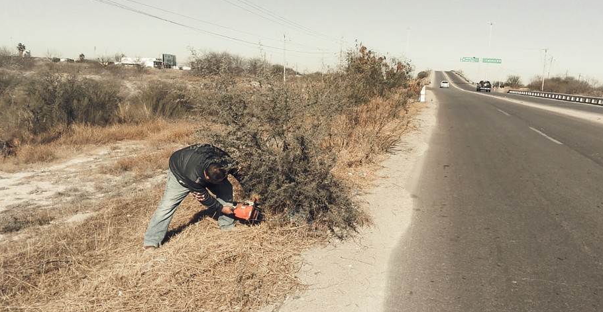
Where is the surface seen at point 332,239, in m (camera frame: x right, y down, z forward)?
(0.38, 1.00, 4.50)

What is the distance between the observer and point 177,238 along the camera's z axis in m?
4.47

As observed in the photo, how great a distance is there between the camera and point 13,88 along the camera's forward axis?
13189 millimetres

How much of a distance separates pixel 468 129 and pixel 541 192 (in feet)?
26.6

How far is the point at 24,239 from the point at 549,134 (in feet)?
45.8

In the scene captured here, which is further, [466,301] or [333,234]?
[333,234]

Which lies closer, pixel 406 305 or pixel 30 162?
pixel 406 305

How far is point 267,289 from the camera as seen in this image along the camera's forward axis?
340cm

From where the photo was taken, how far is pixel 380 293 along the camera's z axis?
340cm

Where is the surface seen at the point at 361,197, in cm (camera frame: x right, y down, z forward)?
(96, 66, 606)

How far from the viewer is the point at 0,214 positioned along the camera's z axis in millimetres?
5778

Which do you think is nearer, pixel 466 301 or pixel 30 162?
pixel 466 301

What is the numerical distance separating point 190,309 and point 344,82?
8552mm

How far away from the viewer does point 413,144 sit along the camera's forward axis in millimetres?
11013

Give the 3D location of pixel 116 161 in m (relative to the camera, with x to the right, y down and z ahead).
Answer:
(-4.67, 0.13, 9.52)

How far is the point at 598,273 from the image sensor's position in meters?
3.67

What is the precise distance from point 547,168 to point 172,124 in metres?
12.4

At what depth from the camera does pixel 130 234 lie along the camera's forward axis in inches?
185

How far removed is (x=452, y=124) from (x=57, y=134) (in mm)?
14327

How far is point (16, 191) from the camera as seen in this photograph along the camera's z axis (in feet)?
22.9

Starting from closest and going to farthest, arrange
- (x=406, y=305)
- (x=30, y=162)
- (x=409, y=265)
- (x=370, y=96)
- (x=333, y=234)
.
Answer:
(x=406, y=305)
(x=409, y=265)
(x=333, y=234)
(x=30, y=162)
(x=370, y=96)

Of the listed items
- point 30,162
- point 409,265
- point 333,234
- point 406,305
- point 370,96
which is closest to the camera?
point 406,305

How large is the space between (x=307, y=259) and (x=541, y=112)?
21.1m
